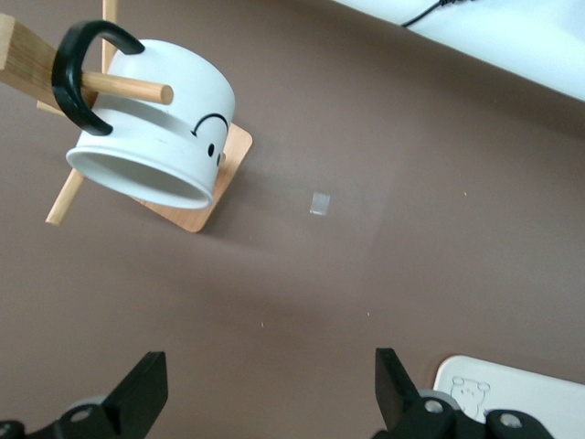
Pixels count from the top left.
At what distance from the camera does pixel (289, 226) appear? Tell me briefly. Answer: It's roughly 50.4 cm from the lens.
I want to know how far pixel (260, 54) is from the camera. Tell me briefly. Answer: Roughly 49.7 cm from the viewpoint.
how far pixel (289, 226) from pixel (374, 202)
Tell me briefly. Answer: 12.7 cm
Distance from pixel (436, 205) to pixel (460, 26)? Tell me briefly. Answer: 26.3 cm or so.
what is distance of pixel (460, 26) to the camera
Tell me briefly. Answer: The camera is 51.0 cm from pixel (460, 26).
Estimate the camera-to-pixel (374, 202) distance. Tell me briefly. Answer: It's roughly 51.1 cm from the lens.
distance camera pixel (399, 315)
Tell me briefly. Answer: Estimated at 51.5 cm.
